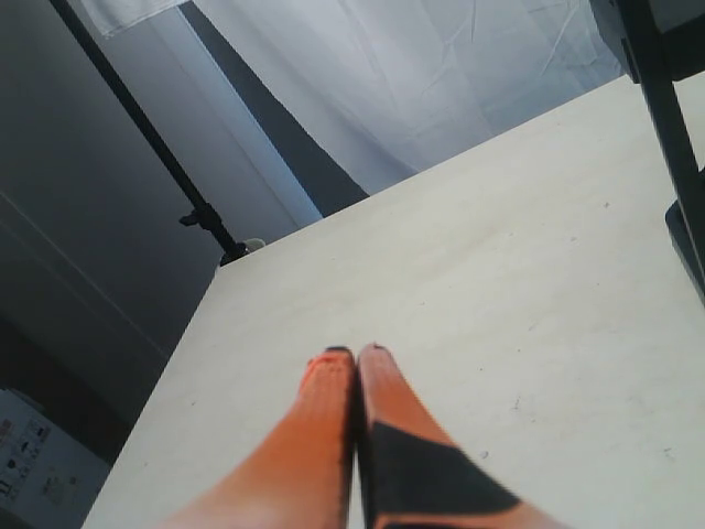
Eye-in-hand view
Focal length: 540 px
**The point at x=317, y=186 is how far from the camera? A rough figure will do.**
The depth is 115 centimetres.

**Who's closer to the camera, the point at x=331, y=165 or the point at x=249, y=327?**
The point at x=249, y=327 is in front.

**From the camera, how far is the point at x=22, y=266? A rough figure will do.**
Approximately 117 centimetres.

